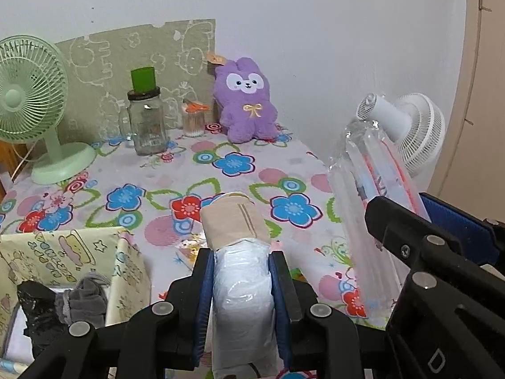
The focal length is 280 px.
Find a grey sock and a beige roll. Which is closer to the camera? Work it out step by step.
Grey sock: pixel (85, 302), depth ≈ 22.9 cm
Beige roll: pixel (232, 225), depth ≈ 12.4 cm
Comparison: 12.4 < 22.9
Closer to the camera: beige roll
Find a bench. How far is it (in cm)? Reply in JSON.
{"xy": [145, 186], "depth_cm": 47.8}
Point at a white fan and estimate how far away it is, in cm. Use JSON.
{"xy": [408, 128], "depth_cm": 67.9}
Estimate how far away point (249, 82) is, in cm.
61.1
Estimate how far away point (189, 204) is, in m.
0.435
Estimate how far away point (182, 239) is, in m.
0.370
